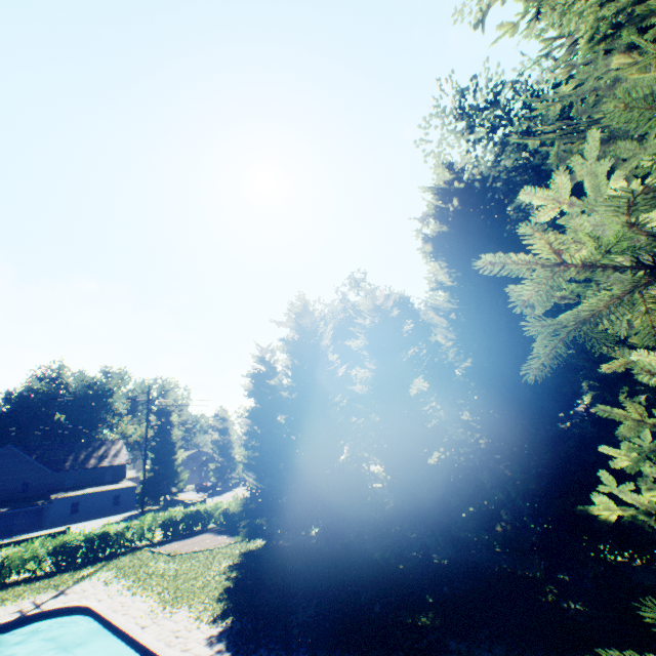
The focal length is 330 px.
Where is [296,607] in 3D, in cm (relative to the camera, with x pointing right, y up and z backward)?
(-106, -949, -1115)

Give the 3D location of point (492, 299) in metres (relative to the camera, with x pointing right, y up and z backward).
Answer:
(6.49, 1.11, -12.95)

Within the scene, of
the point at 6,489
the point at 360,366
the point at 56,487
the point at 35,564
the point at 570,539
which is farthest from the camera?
the point at 56,487

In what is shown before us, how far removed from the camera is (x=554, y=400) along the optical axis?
10266mm

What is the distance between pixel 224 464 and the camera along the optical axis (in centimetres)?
6794

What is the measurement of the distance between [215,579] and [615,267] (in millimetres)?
18392

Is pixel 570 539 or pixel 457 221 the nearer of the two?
pixel 570 539

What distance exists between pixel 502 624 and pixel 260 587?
8961 mm

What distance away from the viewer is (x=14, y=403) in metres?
62.5

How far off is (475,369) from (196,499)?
45968 millimetres

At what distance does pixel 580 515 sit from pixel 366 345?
9345mm

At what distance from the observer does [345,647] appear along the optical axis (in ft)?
27.7

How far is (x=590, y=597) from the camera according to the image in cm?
930

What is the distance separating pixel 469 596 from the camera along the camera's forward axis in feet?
33.4

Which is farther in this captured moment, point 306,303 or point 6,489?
point 6,489

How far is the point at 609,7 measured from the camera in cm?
507

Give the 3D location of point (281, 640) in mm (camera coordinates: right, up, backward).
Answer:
(-1312, -8780, -9227)

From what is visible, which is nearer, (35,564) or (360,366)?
(35,564)

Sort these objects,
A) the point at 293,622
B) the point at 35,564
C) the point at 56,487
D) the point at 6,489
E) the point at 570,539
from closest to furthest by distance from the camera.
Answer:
the point at 570,539 → the point at 293,622 → the point at 35,564 → the point at 6,489 → the point at 56,487

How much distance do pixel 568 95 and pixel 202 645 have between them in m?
18.0

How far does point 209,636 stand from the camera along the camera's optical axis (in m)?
10.1

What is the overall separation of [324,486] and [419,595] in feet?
23.9

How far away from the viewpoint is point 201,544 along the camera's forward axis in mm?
21844
